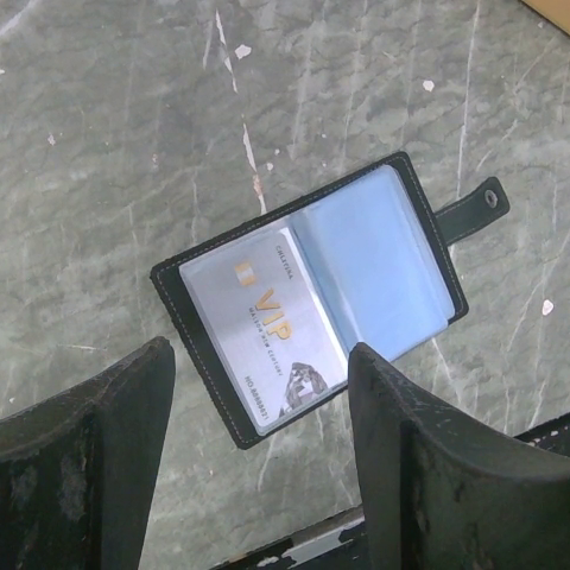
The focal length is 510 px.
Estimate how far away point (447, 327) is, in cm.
30.5
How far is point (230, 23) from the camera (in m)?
0.262
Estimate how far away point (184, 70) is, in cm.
25.5
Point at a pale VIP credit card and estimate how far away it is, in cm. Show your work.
Position in the image: (249, 285)
Edges: (231, 244), (305, 405)
Span in the image = sqrt((305 - 231)^2 + (405 - 244)^2) = 177 px
True span: about 9.1 cm
Distance = focal length * true span / span in the image = 510 * 9.1 / 177 = 26.2 cm
